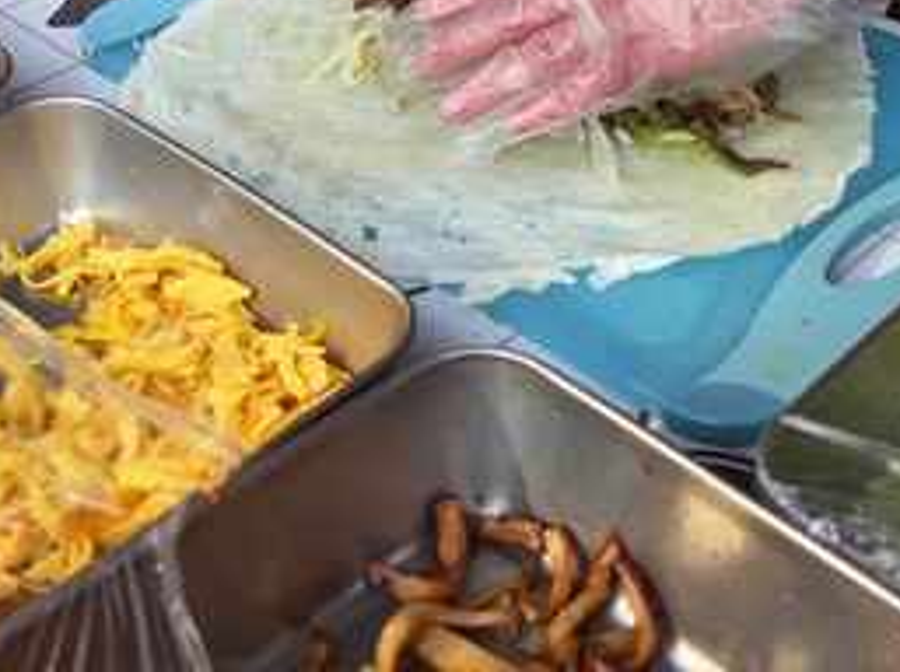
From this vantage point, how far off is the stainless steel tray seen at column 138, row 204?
103.3 cm
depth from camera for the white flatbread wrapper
106.6 cm
